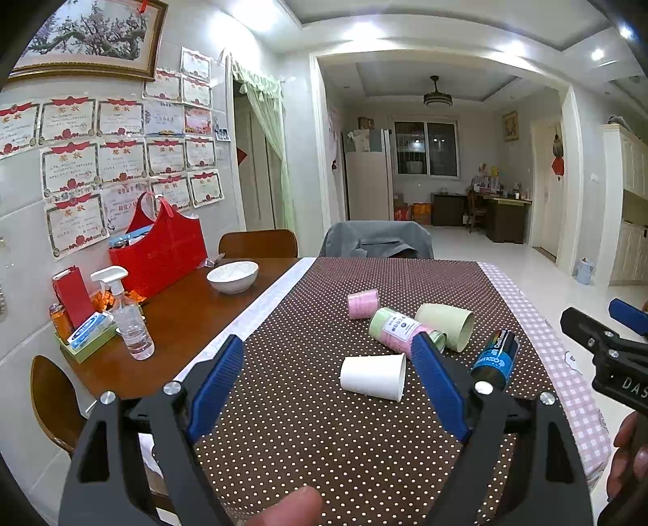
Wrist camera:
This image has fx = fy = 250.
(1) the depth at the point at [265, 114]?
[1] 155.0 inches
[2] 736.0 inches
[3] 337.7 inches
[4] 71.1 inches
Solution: [4]
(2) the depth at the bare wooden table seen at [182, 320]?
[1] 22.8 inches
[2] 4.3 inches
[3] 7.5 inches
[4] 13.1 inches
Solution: [1]
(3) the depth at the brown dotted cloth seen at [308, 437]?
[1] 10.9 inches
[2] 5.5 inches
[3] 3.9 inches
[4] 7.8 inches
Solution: [1]
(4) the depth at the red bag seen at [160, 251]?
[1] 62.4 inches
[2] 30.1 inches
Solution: [2]
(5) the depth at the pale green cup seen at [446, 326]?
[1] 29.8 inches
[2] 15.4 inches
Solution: [2]
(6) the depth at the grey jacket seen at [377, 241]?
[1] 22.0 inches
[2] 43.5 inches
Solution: [2]
